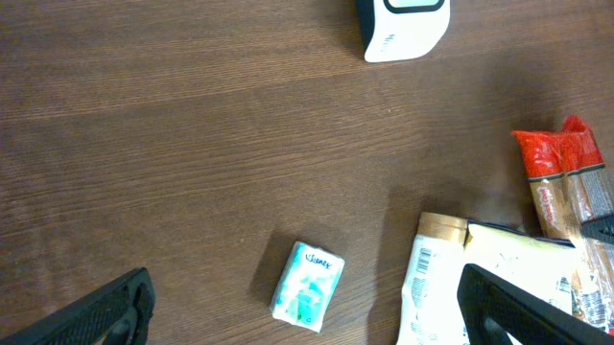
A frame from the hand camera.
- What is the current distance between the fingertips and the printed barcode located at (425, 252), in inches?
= 10.9
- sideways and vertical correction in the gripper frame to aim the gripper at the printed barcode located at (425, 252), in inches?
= right by 5.0; down by 6.0
